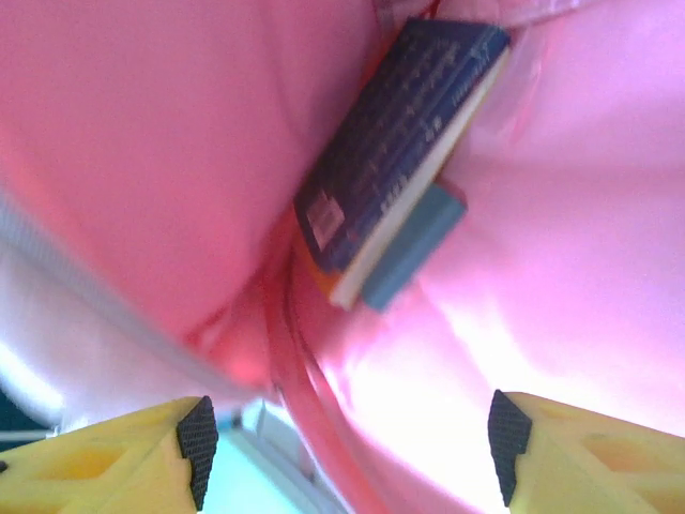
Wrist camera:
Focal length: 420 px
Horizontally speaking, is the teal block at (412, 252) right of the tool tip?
Yes
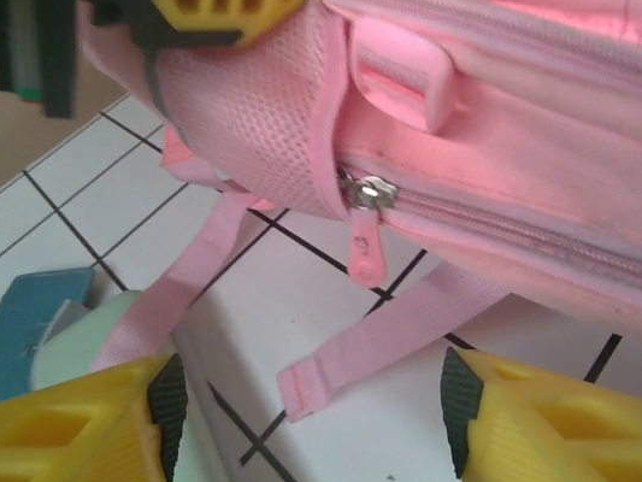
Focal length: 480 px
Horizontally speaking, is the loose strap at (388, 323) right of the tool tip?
Yes
